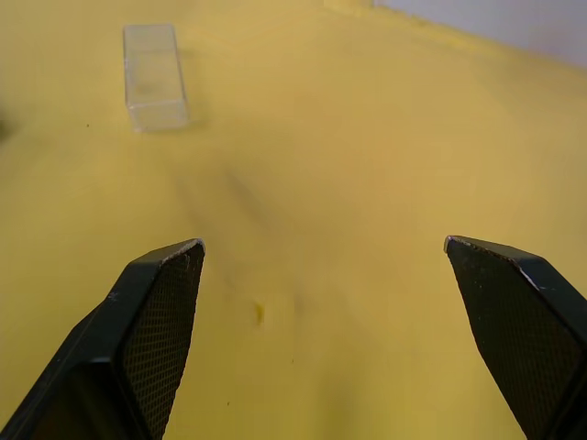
Q1. From where this photo was taken, how far away is the spot at pixel <253, 332>? Tell me briefly.
A1. Around 147 millimetres.

Q2. Is the spot at pixel <488, 264> or is the spot at pixel <128, 379> the farther one from the camera? Answer in a sentence.
A2. My answer is the spot at pixel <488, 264>.

Q3. Say which is more distant from the camera: the spot at pixel <543, 277> or the spot at pixel <299, 361>. Answer in a sentence.
A3. The spot at pixel <299, 361> sits farther back.

